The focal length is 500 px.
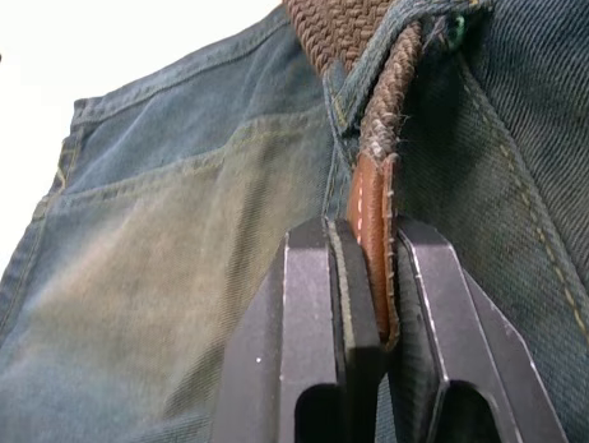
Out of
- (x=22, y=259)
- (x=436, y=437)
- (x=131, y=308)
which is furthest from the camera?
(x=22, y=259)

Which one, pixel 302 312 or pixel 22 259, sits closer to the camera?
pixel 302 312

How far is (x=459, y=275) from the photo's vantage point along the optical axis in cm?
6.8

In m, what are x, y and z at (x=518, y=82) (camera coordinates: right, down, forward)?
(0.050, -0.031, 0.109)

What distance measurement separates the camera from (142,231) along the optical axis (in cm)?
24.2

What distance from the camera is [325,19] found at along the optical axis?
5.97 inches

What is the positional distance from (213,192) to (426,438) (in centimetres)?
17.4

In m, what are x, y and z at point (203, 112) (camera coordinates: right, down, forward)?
(-0.046, -0.055, 0.258)

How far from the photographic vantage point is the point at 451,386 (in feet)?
0.187

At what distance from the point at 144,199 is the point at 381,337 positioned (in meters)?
0.206

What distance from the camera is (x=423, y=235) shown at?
0.075 metres

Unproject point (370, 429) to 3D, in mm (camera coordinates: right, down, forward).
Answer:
(10, 28, 66)

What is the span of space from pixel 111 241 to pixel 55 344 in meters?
0.054

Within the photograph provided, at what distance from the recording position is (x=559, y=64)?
103mm

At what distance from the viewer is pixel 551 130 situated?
104 mm

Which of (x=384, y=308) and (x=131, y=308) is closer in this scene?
(x=384, y=308)

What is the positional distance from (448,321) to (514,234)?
0.048 meters

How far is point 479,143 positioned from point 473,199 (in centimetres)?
1.3

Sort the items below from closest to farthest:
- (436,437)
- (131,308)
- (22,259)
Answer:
(436,437) < (131,308) < (22,259)

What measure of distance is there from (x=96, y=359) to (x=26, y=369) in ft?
0.183

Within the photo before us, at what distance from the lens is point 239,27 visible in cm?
28.1

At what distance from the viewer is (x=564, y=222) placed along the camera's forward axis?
97 mm

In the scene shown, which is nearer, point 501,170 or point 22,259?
point 501,170
